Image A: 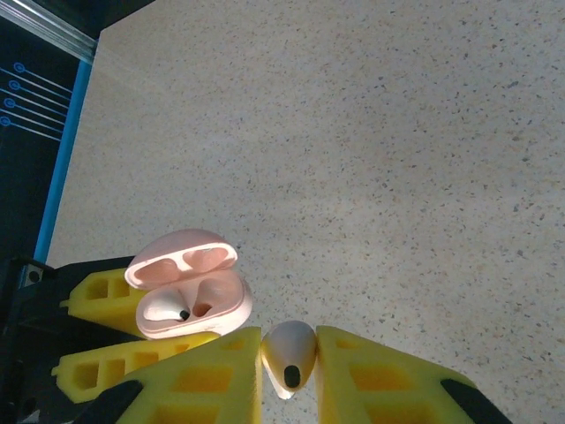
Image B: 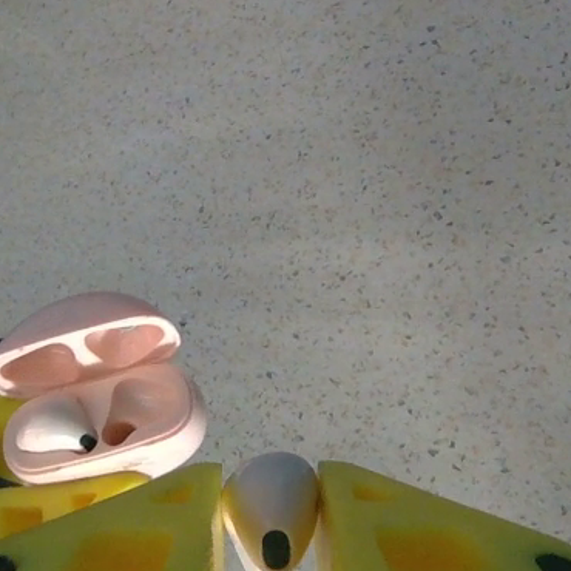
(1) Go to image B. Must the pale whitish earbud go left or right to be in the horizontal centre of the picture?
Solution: right
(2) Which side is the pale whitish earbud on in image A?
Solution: left
